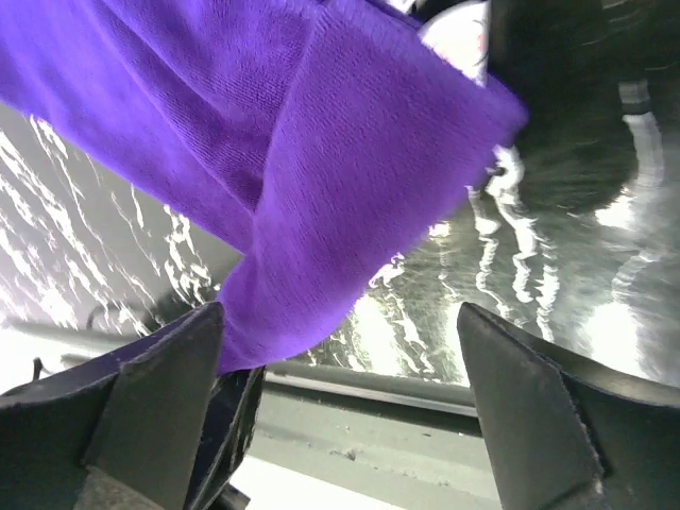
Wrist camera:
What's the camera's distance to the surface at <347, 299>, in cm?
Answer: 15.7
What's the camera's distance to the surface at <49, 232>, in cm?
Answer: 36.0
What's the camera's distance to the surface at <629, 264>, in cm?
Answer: 15.5
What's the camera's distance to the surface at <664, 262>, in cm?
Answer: 14.9
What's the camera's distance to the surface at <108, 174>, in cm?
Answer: 27.3
